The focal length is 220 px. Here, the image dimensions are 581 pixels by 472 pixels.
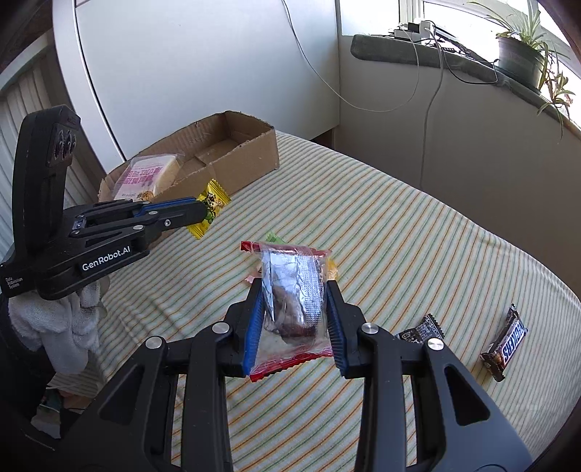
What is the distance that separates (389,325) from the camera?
160mm

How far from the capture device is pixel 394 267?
0.639 feet

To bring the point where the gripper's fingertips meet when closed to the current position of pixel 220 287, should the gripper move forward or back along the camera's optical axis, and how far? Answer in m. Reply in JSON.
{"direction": "forward", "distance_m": 0.068}

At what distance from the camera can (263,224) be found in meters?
0.246

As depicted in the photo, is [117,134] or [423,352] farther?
[117,134]

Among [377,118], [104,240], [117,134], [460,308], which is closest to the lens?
[104,240]

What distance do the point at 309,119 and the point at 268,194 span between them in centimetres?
40.3

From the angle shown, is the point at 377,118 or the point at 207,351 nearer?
the point at 207,351

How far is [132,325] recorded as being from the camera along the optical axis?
0.170m

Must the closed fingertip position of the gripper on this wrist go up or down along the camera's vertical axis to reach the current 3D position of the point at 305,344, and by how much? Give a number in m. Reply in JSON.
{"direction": "down", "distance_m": 0.020}

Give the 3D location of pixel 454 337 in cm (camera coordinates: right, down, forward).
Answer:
(14.1, 9.5, 13.9)

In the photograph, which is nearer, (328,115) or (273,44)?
(273,44)

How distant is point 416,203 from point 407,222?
0.037 metres

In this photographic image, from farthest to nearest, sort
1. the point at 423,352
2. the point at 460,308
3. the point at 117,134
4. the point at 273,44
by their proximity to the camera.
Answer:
the point at 273,44 > the point at 117,134 > the point at 460,308 > the point at 423,352

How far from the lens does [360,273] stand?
0.196m

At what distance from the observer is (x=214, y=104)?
36.2cm

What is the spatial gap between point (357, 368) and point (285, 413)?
108 mm

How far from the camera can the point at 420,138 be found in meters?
0.487

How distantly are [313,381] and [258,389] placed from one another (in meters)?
0.042

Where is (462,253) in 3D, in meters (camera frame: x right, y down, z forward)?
(0.186, 0.026, 0.191)

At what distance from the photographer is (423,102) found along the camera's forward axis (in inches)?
16.54

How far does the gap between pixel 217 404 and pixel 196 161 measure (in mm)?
378

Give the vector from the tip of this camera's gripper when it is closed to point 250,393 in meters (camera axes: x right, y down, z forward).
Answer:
(-0.032, 0.088, 0.005)

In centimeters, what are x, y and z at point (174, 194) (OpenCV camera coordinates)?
(-12.9, -3.8, 22.0)

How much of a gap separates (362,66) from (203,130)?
463 millimetres

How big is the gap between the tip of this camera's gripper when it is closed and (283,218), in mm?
131

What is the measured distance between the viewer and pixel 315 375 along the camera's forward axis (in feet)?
0.462
